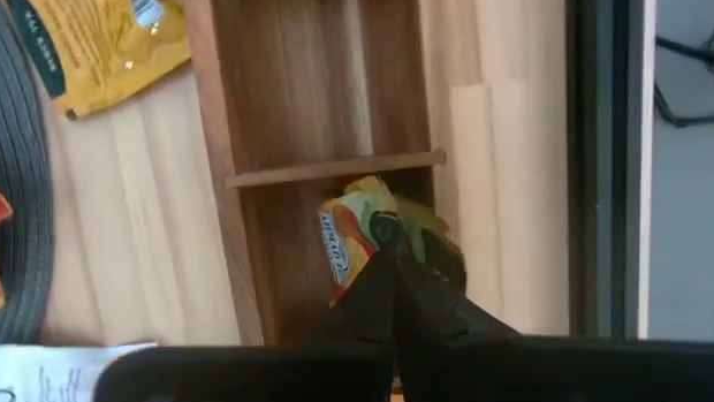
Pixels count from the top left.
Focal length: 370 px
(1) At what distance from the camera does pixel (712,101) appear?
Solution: 1.039 m
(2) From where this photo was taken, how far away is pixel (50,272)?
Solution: 0.165 m
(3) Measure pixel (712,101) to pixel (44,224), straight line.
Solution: 1.454 m
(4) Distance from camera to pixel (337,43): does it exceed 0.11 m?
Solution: yes
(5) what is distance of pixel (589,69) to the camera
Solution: 0.159 m
